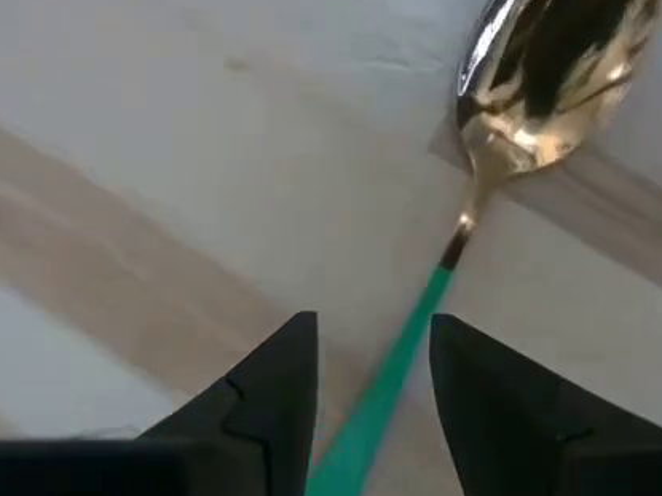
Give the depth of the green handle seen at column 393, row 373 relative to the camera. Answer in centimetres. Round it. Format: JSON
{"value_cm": 13}
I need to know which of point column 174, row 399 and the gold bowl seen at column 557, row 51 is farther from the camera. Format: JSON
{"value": "point column 174, row 399"}
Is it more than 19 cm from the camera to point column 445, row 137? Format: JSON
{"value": false}
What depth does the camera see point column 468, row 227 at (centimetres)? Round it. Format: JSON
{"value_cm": 12}
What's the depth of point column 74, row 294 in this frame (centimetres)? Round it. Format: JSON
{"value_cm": 14}
